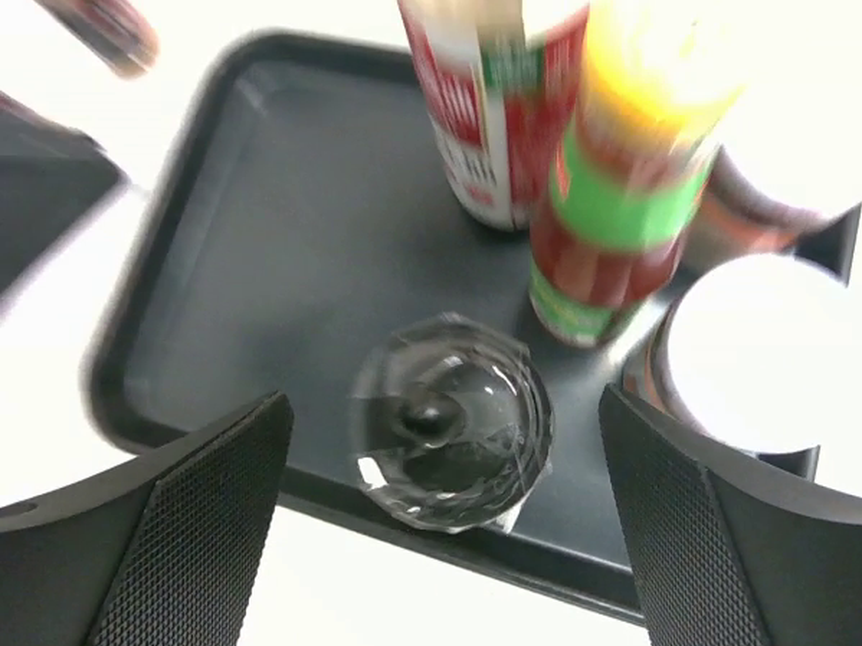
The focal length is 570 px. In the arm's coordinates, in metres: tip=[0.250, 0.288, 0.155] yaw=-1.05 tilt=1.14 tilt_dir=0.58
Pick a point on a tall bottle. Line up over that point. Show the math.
Tall bottle: pixel (635, 153)
Going straight down, the gripper lands at: (456, 409)
Error right in the image ≈ 0.047 m
Error up in the image ≈ 0.043 m
Image right, in the arm's axes = (cos(yaw), sin(yaw)) = (cos(-1.05), sin(-1.05)) = (0.498, -0.867)
Image up, in the arm's axes = (-sin(yaw), cos(yaw)) = (0.867, 0.498)
Move = error right * image right + error up * image up = 0.047 * (0.498, -0.867) + 0.043 * (0.867, 0.498) = (0.061, -0.019) m
Target = tip + move = (0.250, 0.288) + (0.061, -0.019) = (0.311, 0.269) m
Distance to move = sqrt(0.061^2 + (-0.019)^2) = 0.064 m
Already lined up (within 0.02 m)? 0.064 >= 0.02, so no
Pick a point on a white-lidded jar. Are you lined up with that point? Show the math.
White-lidded jar: pixel (743, 361)
Going straight down, the gripper lands at: (456, 409)
Error right in the image ≈ 0.089 m
Error up in the image ≈ 0.015 m
Image right, in the arm's axes = (cos(yaw), sin(yaw)) = (cos(-1.05), sin(-1.05)) = (0.498, -0.867)
Image up, in the arm's axes = (-sin(yaw), cos(yaw)) = (0.867, 0.498)
Move = error right * image right + error up * image up = 0.089 * (0.498, -0.867) + 0.015 * (0.867, 0.498) = (0.057, -0.070) m
Target = tip + move = (0.250, 0.288) + (0.057, -0.070) = (0.307, 0.218) m
Distance to move = sqrt(0.057^2 + (-0.070)^2) = 0.090 m
Lined up (within 0.02 m)? 0.090 >= 0.02, so no
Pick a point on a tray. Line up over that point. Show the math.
Tray: pixel (311, 232)
Going straight down, the gripper lands at: (456, 409)
Error right in the image ≈ -0.097 m
Error up in the image ≈ 0.114 m
Image right, in the arm's axes = (cos(yaw), sin(yaw)) = (cos(-1.05), sin(-1.05)) = (0.498, -0.867)
Image up, in the arm's axes = (-sin(yaw), cos(yaw)) = (0.867, 0.498)
Move = error right * image right + error up * image up = -0.097 * (0.498, -0.867) + 0.114 * (0.867, 0.498) = (0.051, 0.141) m
Target = tip + move = (0.250, 0.288) + (0.051, 0.141) = (0.301, 0.429) m
Distance to move = sqrt(0.051^2 + 0.141^2) = 0.150 m
Already lined up (within 0.02 m)? 0.150 >= 0.02, so no
